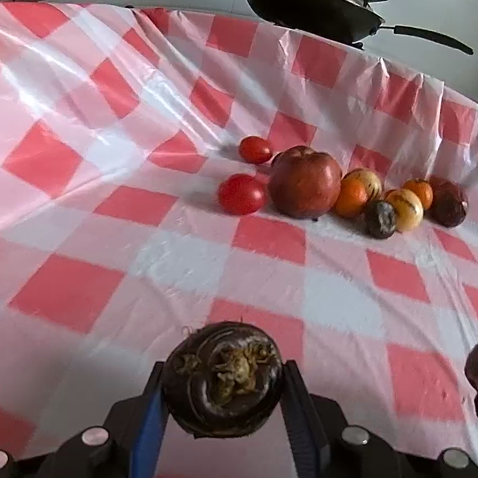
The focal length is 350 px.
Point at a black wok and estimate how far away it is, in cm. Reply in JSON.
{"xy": [312, 3], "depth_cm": 45.9}
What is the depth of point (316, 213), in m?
0.288
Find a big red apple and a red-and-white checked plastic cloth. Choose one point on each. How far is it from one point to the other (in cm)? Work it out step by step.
Big red apple: pixel (304, 181), depth: about 26.9 cm
Red-and-white checked plastic cloth: pixel (72, 210), depth: about 25.0 cm
Difference across the image: about 18.8 cm
Depth difference = 26.9 - 25.0 = 1.9 cm
Straight-line distance = sqrt(difference across the image^2 + depth difference^2) = sqrt(18.8^2 + 1.9^2) = 18.9 cm
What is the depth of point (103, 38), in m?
0.258
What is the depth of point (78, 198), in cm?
26.6
